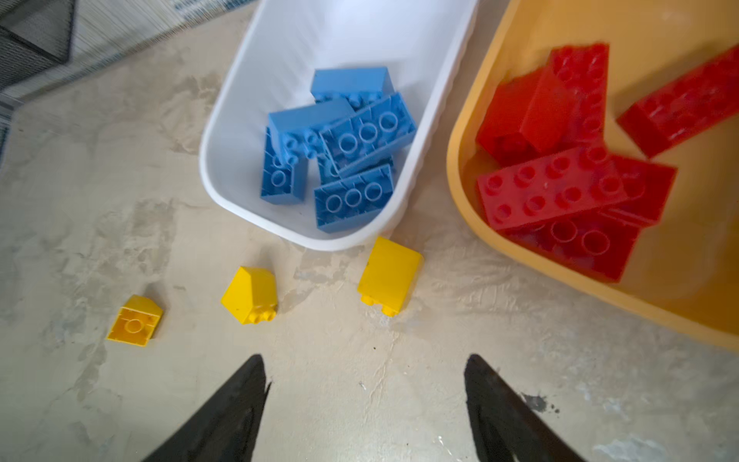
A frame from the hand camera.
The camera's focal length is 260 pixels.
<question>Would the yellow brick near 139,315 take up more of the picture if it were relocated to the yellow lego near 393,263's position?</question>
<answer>Yes</answer>
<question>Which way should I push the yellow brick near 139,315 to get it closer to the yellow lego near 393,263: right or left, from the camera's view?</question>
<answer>Right</answer>
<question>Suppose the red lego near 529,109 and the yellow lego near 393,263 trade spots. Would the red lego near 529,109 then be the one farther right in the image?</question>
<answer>No</answer>
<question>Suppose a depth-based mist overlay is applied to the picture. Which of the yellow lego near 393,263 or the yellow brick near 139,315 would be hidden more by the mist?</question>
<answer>The yellow brick</answer>
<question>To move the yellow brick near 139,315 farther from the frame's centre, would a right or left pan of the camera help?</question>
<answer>Right</answer>
